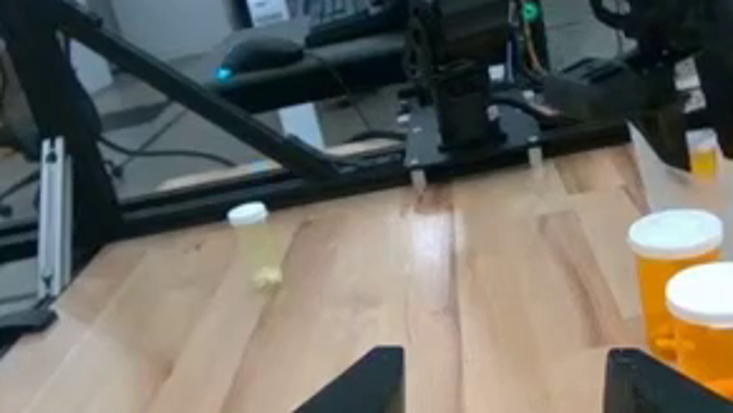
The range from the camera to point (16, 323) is 63.6 cm.
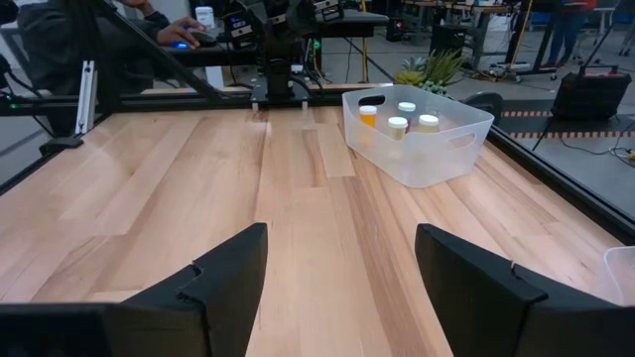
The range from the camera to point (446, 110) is 49.1 cm.
